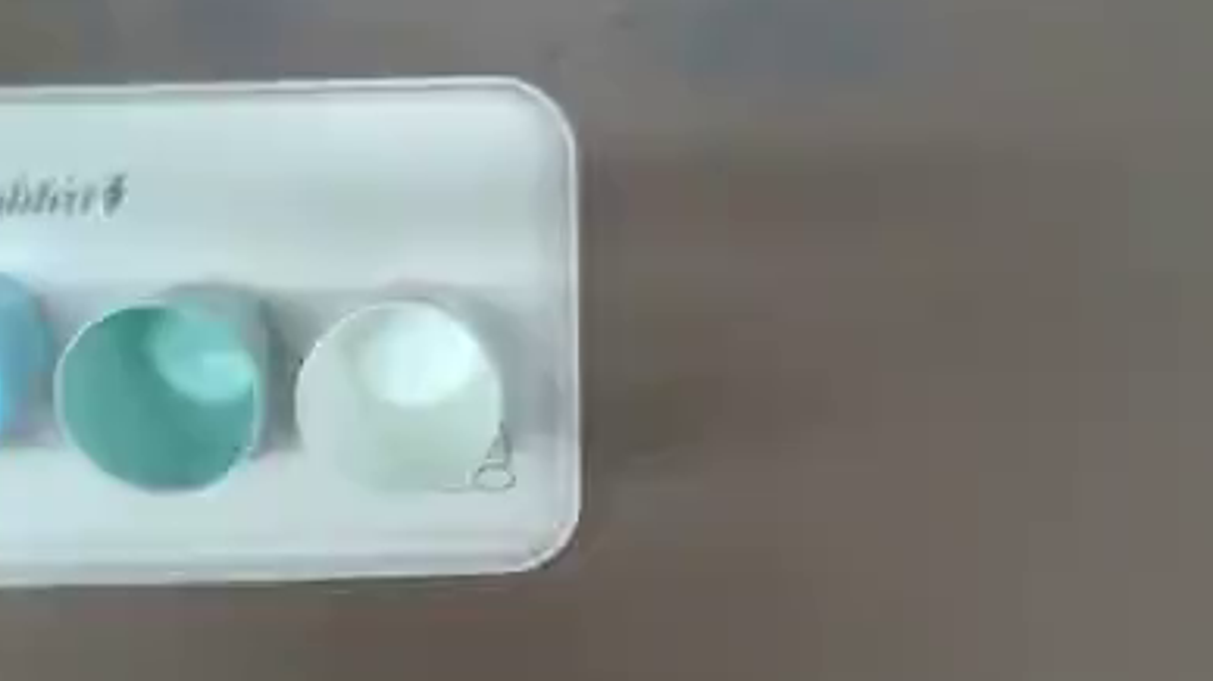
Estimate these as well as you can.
Q1. To shrink the gap between the white cup seen at [398, 395] and the green cup seen at [164, 379], which way in the picture should the white cup seen at [398, 395] be slid, left or right?
a. left b. right
A1. a

Q2. Seen from the camera, which direction should I sweep my arm to get from the white cup seen at [398, 395] over to the green cup seen at [164, 379]: right or left?
a. right b. left
A2. b

Q3. Would nudging the camera rightward bring the white rimmed tray seen at [323, 198] closer to the middle of the view?
a. yes b. no
A3. b

Q4. The white rimmed tray seen at [323, 198] sits toward which compass direction, west or east, if this photo was taken with the camera level and looking north?
a. west b. east
A4. a

